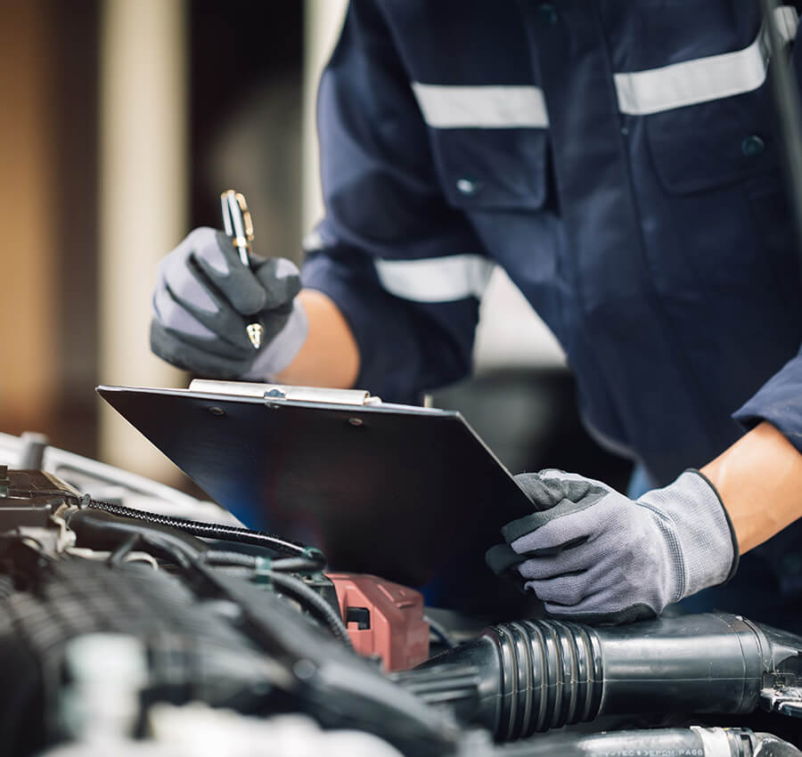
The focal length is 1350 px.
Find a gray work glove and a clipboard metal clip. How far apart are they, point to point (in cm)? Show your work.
Gray work glove: at (617, 546), depth ≈ 78.3 cm
Clipboard metal clip: at (285, 393), depth ≈ 74.8 cm
Offset across the image ≈ 21.0 cm
Depth offset = 78.3 - 74.8 = 3.5 cm
Total distance = sqrt(offset across the image^2 + depth offset^2) = sqrt(21.0^2 + 3.5^2) = 21.3 cm
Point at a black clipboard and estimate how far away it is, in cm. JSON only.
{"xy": [336, 471], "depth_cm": 76.7}
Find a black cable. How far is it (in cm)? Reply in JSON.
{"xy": [209, 530], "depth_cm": 80.0}
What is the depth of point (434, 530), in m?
0.79
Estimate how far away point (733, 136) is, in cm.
109.9
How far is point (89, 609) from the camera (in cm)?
57.9
